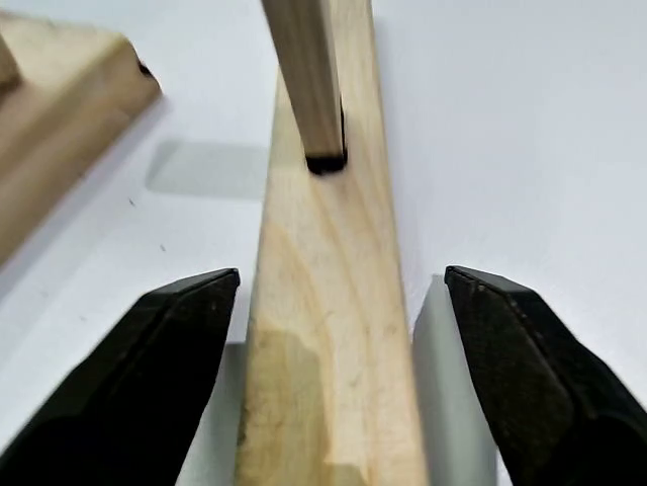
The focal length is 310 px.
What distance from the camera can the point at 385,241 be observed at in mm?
88

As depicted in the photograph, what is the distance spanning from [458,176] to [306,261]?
0.075m

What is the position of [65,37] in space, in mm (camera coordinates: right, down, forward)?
(-117, -97, 132)

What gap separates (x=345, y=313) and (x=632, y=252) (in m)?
0.108

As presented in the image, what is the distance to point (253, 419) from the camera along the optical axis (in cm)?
7.3

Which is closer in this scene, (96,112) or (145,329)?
(145,329)

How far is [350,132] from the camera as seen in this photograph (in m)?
0.102

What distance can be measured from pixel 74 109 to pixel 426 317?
0.516ft

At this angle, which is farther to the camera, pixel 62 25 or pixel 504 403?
pixel 62 25

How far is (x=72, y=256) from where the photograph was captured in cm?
11.5

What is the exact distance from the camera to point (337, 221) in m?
0.091

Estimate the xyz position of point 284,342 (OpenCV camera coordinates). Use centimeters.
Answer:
(-1.2, 2.2, 8.0)

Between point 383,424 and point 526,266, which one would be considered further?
point 526,266

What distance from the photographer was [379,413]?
72mm

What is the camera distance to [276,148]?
0.337 ft

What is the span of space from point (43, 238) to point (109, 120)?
0.057 meters

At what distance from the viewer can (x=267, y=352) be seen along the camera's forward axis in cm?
7.9

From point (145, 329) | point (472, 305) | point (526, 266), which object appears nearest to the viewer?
point (145, 329)

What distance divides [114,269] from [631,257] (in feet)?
0.607

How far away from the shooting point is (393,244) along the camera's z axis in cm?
8.8

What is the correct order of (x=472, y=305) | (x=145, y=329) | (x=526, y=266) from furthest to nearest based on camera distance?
(x=526, y=266)
(x=472, y=305)
(x=145, y=329)

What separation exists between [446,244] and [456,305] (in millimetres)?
27

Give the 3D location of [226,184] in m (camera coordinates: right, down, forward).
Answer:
(-0.043, -0.030, 0.126)
